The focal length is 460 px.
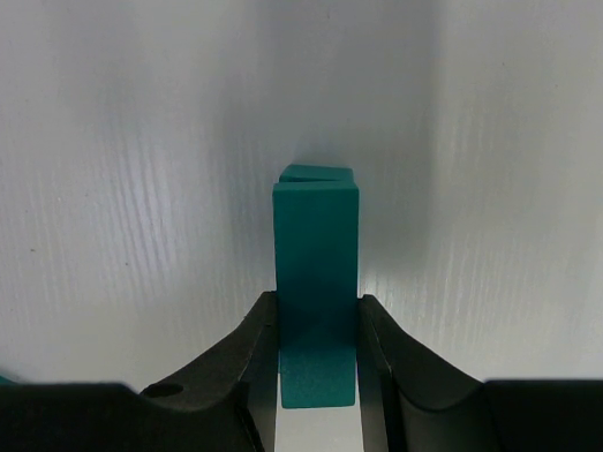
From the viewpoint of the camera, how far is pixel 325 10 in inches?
6.13

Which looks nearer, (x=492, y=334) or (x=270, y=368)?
(x=270, y=368)

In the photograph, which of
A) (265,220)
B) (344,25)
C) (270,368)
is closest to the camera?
(270,368)

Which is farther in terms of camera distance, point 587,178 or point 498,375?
point 498,375

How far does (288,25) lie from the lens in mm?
158

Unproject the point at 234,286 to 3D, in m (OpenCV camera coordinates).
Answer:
(-0.027, 0.025, 0.188)

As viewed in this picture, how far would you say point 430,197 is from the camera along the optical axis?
0.559 feet

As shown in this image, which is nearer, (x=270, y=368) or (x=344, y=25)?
(x=270, y=368)

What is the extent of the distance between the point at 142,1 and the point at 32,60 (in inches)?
1.84

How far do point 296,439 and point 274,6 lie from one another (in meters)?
0.182

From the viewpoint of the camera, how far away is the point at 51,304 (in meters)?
0.198

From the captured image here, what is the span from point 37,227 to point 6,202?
0.59 inches

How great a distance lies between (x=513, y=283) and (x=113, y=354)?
17.3 cm

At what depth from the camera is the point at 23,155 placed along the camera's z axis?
0.592 ft

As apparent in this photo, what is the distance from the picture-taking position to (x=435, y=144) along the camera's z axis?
0.165 metres

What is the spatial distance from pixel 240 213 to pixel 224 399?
11.7 centimetres

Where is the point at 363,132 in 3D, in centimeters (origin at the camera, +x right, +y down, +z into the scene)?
(2.3, -3.4, 16.6)

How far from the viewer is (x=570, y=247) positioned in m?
0.171

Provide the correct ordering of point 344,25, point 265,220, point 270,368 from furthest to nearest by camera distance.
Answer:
point 265,220 > point 344,25 > point 270,368

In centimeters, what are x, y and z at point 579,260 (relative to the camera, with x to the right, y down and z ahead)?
(11.0, 1.3, 17.2)

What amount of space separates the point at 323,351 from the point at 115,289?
98 mm

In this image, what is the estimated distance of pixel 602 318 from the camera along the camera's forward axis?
0.583 feet

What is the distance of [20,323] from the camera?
7.96 inches
